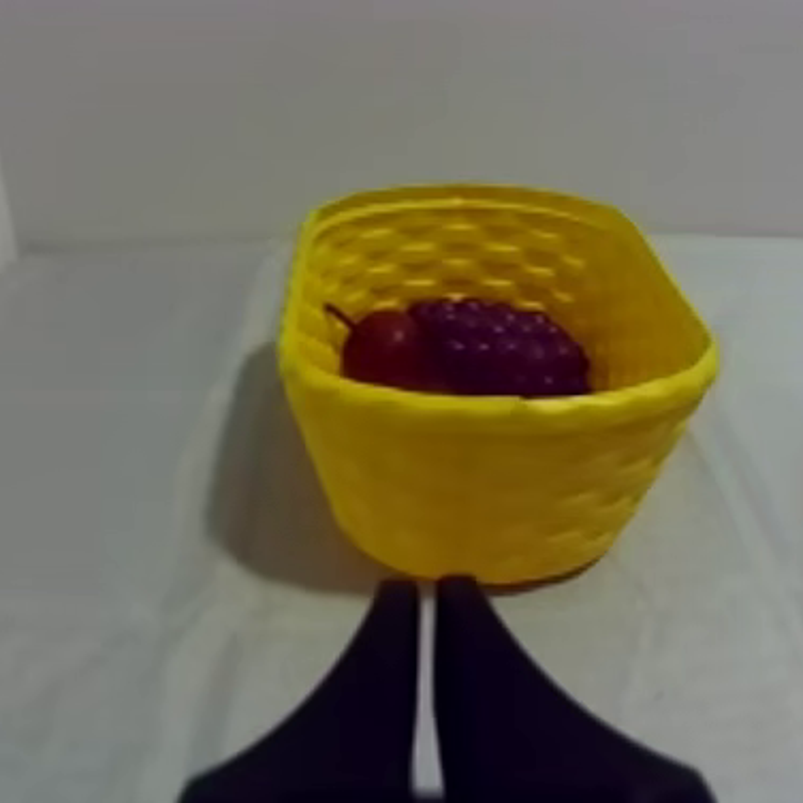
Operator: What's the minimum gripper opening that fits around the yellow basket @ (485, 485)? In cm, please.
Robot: Around 17.3 cm
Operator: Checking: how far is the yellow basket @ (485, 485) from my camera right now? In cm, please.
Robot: Around 32.9 cm
